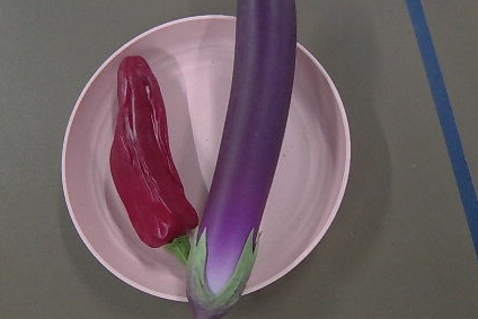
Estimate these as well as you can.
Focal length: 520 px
The maximum extent of the chili pepper at pixel (x=161, y=214) is roughly 12.7 cm.
A grasp on the chili pepper at pixel (x=161, y=214) requires a jaw opening of about 4.0 cm.
